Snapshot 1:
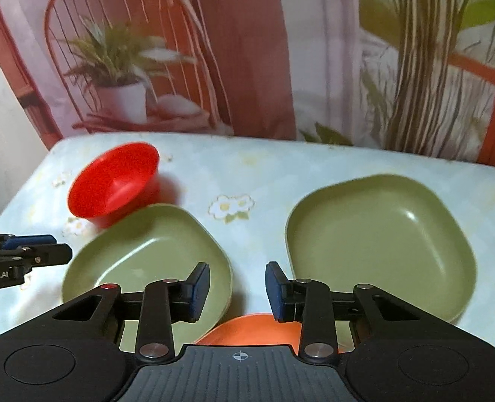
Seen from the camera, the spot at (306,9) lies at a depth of 0.280 meters.
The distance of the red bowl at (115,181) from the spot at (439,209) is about 0.351 meters.
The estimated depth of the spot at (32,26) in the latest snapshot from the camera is 0.413 meters.
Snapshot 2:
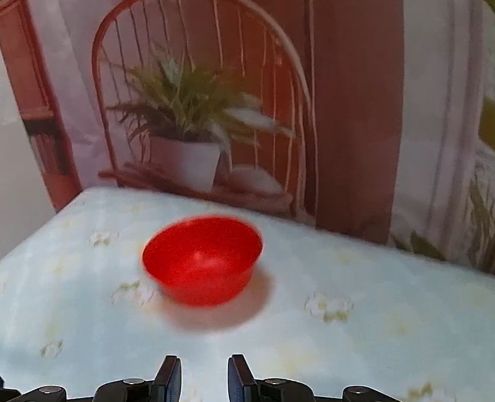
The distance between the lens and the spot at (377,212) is 0.508 meters.
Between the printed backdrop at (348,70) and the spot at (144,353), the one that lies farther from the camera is the printed backdrop at (348,70).
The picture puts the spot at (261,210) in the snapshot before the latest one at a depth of 0.281 meters.
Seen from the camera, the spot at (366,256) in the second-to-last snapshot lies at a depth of 0.222 meters.
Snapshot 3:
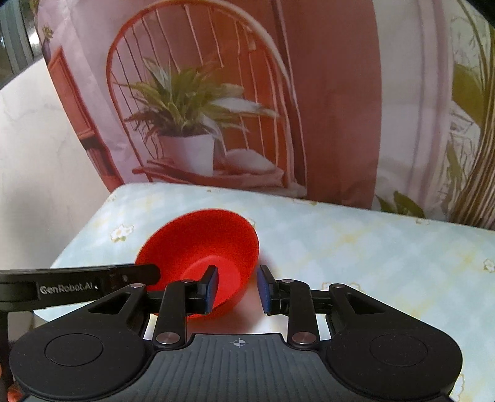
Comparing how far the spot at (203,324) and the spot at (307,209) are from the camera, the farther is the spot at (307,209).
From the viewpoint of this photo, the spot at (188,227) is 0.213 meters away.
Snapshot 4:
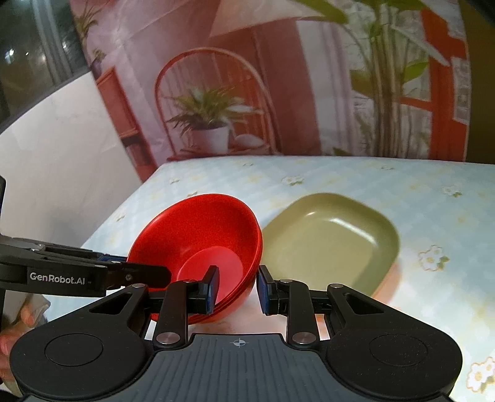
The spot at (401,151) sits 0.440 meters from the camera.
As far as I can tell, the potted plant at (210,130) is 0.689 meters from the camera.
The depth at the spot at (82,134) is 0.967 meters.
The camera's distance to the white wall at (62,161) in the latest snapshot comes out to 0.940 meters.
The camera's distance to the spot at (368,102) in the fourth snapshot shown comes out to 0.420 meters.
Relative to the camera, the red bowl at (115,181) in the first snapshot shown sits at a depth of 0.324 meters.
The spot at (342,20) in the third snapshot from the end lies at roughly 0.403 meters from the camera.
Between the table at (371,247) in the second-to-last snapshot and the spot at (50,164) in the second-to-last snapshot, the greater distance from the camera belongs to the spot at (50,164) in the second-to-last snapshot.
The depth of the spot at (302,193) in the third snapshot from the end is 0.562 meters.
